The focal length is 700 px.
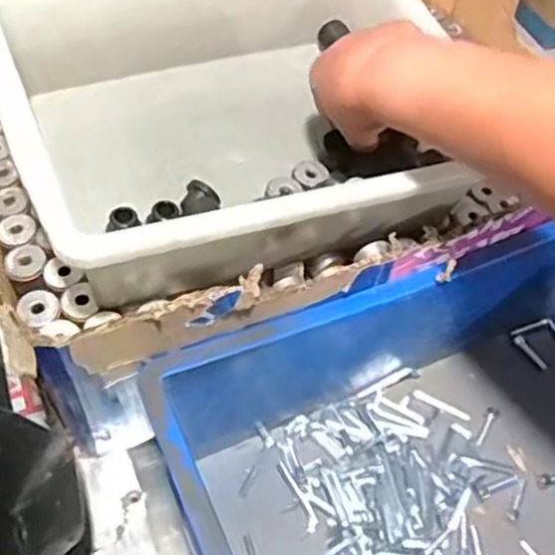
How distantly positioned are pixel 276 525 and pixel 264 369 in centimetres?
11.9

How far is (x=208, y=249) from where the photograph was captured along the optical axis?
0.475 meters

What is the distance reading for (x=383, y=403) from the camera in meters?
0.591

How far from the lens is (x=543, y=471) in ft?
1.841

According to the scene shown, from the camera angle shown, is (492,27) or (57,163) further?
(492,27)

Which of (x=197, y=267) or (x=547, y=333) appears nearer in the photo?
(x=197, y=267)

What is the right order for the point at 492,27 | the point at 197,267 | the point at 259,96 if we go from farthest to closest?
1. the point at 492,27
2. the point at 259,96
3. the point at 197,267

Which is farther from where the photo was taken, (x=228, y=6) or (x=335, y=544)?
(x=228, y=6)

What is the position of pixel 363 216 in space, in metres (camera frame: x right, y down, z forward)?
(0.063, -0.044, 0.509)

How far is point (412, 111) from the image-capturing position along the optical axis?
385mm

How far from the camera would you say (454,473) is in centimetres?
55.6

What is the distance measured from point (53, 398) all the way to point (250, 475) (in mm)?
169

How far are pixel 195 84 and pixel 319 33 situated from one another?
12.3cm

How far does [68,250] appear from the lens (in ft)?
1.255

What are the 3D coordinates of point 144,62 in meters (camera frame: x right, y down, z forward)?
(-0.112, -0.181, 0.598)

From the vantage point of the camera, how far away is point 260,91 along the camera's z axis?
0.593 metres

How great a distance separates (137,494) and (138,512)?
0.050 ft

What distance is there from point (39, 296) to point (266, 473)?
226 mm

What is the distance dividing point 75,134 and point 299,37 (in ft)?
0.718

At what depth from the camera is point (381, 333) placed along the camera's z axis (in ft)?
1.925

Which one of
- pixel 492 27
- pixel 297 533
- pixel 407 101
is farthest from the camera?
pixel 492 27

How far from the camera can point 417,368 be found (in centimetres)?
61.7

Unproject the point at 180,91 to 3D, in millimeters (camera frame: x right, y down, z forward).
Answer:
(-80, -155, 589)
